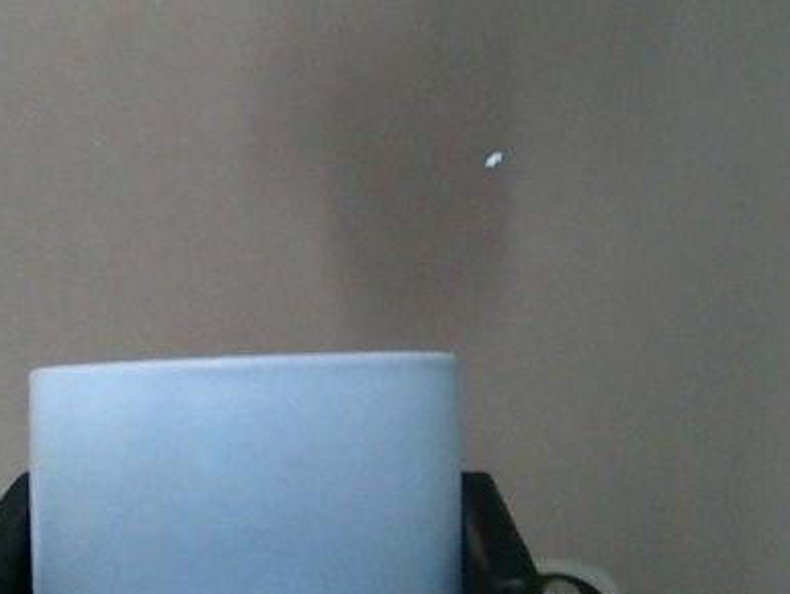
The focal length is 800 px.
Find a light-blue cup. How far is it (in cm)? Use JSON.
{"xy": [248, 517], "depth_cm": 10.7}
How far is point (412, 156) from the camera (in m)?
0.327
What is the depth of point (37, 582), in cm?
12.2
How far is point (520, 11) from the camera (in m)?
0.327
